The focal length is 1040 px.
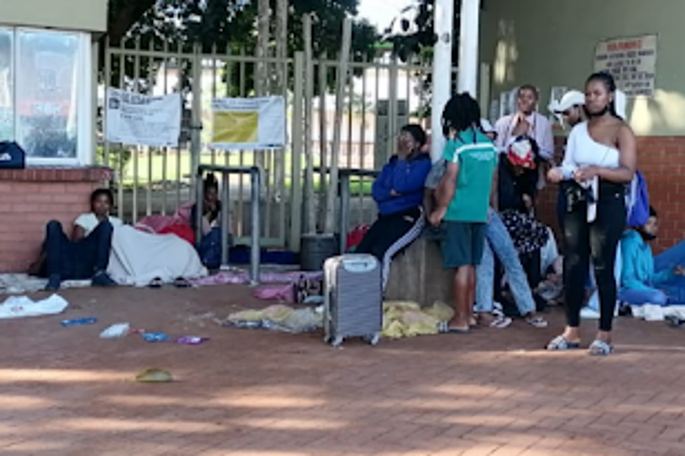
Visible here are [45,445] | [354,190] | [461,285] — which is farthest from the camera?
[354,190]

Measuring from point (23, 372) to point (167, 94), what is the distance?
494 centimetres

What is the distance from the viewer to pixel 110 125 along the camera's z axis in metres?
10.6

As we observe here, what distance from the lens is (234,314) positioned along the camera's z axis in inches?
326

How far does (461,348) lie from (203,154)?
5.09 metres

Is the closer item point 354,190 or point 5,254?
point 5,254

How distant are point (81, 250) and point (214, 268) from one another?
1524 mm

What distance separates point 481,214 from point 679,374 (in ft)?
6.04

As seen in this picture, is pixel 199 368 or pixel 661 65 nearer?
pixel 199 368

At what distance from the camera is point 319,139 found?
1176 centimetres

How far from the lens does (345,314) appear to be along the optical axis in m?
7.21

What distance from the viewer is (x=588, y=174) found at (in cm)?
665

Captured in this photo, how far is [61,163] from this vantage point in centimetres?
1030

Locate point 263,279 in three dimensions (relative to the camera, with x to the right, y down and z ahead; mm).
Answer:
(-780, 507, 10385)

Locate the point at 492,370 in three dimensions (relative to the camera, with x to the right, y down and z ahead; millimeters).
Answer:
(942, 892, 6512)

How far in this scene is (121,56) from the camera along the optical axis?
10.9 metres

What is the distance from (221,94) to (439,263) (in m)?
4.01

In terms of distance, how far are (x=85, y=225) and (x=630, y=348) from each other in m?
5.34

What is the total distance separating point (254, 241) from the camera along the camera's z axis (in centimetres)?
1007

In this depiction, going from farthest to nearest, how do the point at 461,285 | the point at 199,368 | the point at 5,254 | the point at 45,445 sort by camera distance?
the point at 5,254, the point at 461,285, the point at 199,368, the point at 45,445

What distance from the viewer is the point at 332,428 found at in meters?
5.22

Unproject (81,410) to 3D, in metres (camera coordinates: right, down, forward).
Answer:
(-1.38, 0.96, 5.57)

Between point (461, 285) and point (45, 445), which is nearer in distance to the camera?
point (45, 445)
